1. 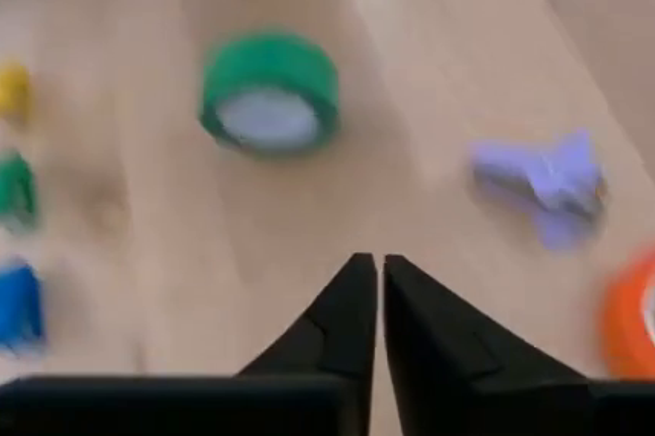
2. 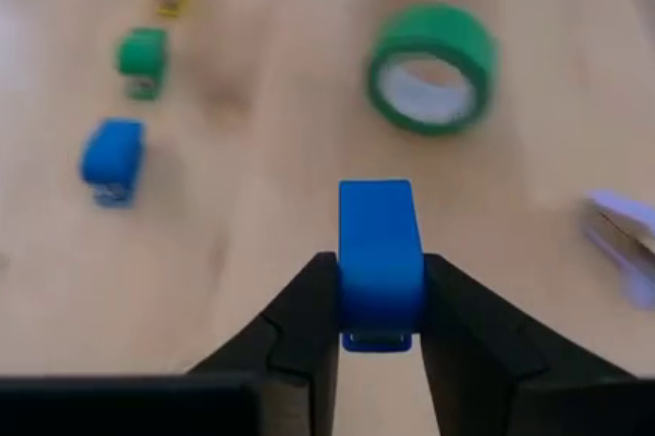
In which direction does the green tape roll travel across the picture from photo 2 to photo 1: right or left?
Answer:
left
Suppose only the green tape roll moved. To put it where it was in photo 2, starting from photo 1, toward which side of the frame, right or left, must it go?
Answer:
right
